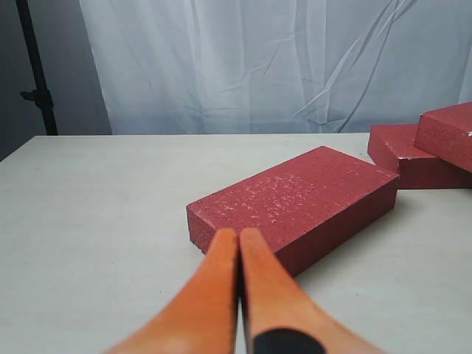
### lateral delta fingertips to the speckled brick at pixel (445, 128)
(Unit: mm)
267 right

